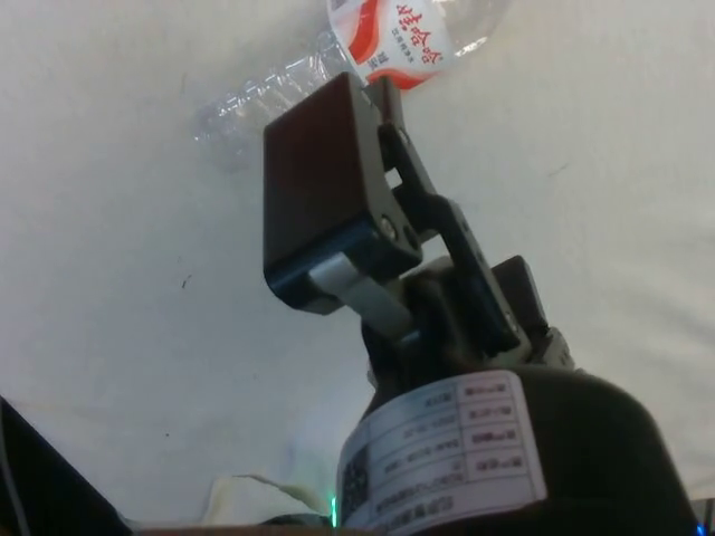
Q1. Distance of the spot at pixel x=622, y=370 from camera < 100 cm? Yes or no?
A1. Yes.

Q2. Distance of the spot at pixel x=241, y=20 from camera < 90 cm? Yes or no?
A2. Yes.

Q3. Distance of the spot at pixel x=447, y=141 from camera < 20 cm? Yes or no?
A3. No.

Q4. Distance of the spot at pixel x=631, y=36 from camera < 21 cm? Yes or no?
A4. No.

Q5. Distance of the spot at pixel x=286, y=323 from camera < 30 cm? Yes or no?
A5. No.

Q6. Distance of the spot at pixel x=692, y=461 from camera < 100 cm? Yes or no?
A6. Yes.

